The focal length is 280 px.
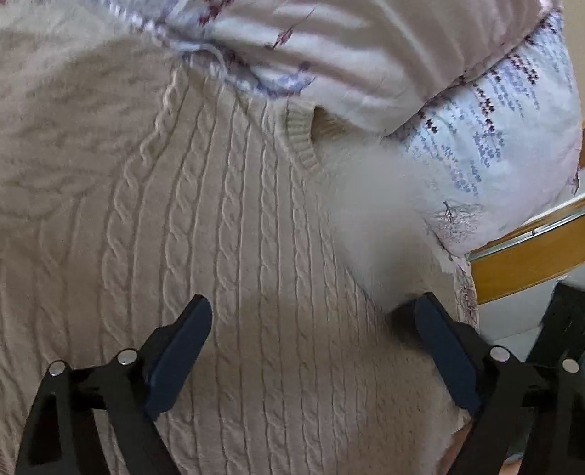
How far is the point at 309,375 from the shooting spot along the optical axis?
6.25 inches

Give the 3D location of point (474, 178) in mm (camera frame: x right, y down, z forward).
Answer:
(257, -83, 335)

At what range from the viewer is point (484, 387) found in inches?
2.34

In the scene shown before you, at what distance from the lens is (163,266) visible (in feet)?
0.40

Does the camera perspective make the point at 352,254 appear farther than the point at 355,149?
No

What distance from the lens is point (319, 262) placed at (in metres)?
0.20

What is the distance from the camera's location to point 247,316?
145 millimetres

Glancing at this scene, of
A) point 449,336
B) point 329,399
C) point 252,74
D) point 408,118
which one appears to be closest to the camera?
point 449,336

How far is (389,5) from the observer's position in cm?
14.3

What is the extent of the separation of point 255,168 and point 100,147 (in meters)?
0.10

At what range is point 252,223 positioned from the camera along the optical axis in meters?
0.17

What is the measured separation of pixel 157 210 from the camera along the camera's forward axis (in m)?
0.13

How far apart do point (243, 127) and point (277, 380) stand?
0.17m

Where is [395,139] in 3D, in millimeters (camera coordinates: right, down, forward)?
(127, -122, 319)

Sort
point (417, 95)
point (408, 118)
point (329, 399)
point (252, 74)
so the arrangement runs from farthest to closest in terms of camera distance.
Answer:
point (408, 118), point (417, 95), point (252, 74), point (329, 399)

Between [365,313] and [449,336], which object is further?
[365,313]

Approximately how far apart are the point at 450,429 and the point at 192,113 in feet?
1.50

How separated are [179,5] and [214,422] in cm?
24.4

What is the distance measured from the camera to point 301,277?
18.4 cm

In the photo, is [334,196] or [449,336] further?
[334,196]

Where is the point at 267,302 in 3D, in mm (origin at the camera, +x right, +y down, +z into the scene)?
(-15, 37, 158)

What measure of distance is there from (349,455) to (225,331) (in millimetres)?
129

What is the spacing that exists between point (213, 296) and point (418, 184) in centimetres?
31.9
